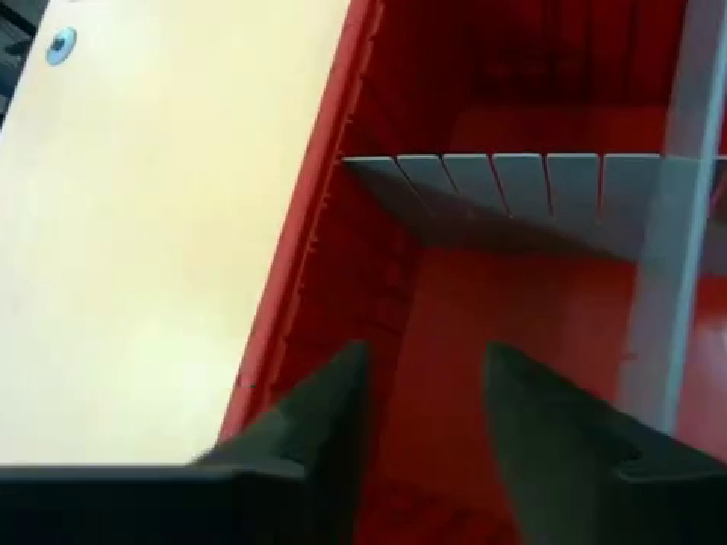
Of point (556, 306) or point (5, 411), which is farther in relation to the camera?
point (5, 411)

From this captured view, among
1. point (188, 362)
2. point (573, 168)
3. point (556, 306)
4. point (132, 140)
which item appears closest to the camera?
point (573, 168)

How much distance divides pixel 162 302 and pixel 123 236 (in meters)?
0.136

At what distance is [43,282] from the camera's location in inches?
28.65

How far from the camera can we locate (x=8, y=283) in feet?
2.512

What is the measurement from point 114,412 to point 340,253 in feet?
1.336

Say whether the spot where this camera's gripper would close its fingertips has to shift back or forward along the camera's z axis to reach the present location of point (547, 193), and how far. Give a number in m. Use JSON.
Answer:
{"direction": "forward", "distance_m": 0.217}

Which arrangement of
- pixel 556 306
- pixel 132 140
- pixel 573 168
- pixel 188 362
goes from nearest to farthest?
pixel 573 168 → pixel 556 306 → pixel 188 362 → pixel 132 140

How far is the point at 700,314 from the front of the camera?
1.262 ft

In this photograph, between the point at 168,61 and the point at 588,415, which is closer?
the point at 588,415

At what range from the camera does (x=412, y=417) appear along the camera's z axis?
45.7cm

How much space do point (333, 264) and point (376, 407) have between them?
168mm

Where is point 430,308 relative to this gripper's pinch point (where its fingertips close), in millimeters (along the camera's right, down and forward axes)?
(52, 15, 371)

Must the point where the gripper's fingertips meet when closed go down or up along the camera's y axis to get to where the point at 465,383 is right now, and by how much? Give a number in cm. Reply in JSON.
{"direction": "down", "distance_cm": 8.2}

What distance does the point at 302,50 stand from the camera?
63.7 cm

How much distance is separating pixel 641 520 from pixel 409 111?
0.408 meters

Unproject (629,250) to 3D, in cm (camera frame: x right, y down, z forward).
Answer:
(21.6, -1.8, 38.8)

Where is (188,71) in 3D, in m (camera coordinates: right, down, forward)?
(-0.255, -0.294, 0.727)

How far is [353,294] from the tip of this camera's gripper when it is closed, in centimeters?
27.7

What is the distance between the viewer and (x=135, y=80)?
77.8 cm

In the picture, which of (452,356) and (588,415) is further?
(452,356)

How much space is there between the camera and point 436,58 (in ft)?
1.450

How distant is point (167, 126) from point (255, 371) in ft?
1.740

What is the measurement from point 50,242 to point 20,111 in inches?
13.13

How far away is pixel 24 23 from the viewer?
2.529 meters

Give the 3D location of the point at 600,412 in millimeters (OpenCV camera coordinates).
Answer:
(35, 21, 71)

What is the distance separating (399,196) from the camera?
38.2cm
